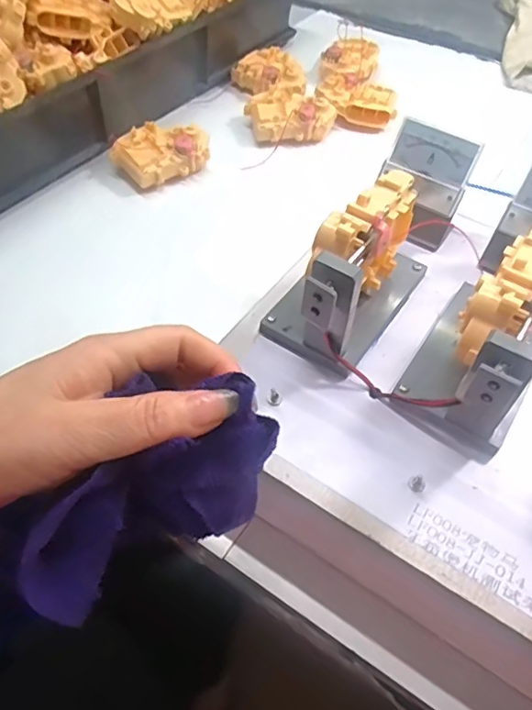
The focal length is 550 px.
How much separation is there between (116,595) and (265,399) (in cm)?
28.8

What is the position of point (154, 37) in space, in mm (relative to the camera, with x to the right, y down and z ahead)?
(-119, -339, 584)

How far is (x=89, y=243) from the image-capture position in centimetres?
58.5

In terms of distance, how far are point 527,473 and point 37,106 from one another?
50.4 cm

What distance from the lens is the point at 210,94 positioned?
0.68 m

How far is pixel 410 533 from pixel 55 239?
45.3 cm

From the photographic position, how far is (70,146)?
0.55 meters

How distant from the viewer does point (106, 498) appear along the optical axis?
0.21m

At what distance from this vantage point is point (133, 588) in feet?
1.67

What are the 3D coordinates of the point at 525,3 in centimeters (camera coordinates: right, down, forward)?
(40.9, -55.6, 86.5)

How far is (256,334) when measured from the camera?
14.55 inches

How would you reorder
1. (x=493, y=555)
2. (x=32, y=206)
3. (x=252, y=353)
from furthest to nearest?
1. (x=32, y=206)
2. (x=252, y=353)
3. (x=493, y=555)

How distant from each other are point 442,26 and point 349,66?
0.27 metres

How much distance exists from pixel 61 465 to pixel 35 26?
504 millimetres

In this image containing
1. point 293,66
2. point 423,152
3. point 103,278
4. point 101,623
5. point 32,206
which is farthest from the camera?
point 293,66

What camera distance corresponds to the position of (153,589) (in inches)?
20.37

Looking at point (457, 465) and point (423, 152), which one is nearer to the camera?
point (457, 465)

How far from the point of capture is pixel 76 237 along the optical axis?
57.2 cm

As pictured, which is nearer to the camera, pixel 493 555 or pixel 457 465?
pixel 493 555

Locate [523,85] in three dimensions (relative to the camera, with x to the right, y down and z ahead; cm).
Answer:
(34.7, -36.3, 73.7)

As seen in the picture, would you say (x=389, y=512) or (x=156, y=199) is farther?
(x=156, y=199)

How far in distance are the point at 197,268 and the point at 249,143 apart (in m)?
0.16

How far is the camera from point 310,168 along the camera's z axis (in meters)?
0.64
